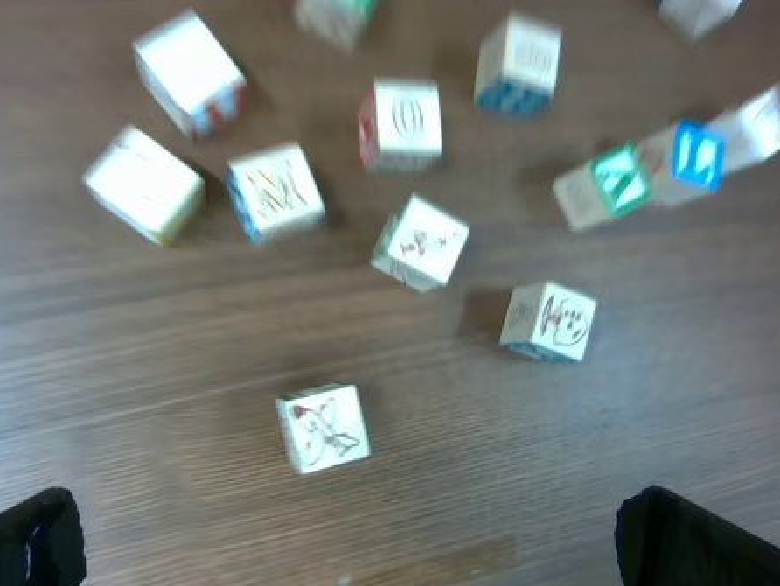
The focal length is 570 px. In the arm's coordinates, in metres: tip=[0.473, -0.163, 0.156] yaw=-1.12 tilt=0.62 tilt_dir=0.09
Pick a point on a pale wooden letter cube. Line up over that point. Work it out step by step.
Pale wooden letter cube: at (320, 411)
Where the gripper would land: (267, 433)
Offset right in the picture ≈ 0.019 m
Offset up in the picture ≈ 0.011 m
Picture right, in the arm's axes = (cos(yaw), sin(yaw)) = (cos(-1.12), sin(-1.12)) = (0.436, -0.900)
Picture up, in the arm's axes = (-sin(yaw), cos(yaw)) = (0.900, 0.436)
Move = offset right × picture right + offset up × picture up = 0.019 × (0.436, -0.900) + 0.011 × (0.900, 0.436) = (0.018, -0.012) m
New position = tip + move = (0.473, -0.163) + (0.018, -0.012) = (0.491, -0.175) m
Length of the move = √(0.018² + (-0.012)²) = 0.022 m
Lined up before the move (within 0.02 m)? 0.022 ≥ 0.02, so no
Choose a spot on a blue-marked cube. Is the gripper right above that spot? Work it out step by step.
Blue-marked cube: at (520, 55)
Where the gripper would land: (267, 433)
Offset right in the picture ≈ 0.109 m
Offset up in the picture ≈ 0.175 m
Picture right, in the arm's axes = (cos(yaw), sin(yaw)) = (cos(-1.12), sin(-1.12)) = (0.436, -0.900)
Picture up, in the arm's axes = (-sin(yaw), cos(yaw)) = (0.900, 0.436)
Move = offset right × picture right + offset up × picture up = 0.109 × (0.436, -0.900) + 0.175 × (0.900, 0.436) = (0.205, -0.022) m
New position = tip + move = (0.473, -0.163) + (0.205, -0.022) = (0.678, -0.185) m
Length of the move = √(0.205² + (-0.022)²) = 0.206 m
Lined up (within 0.02 m)? 0.206 ≥ 0.02, so no
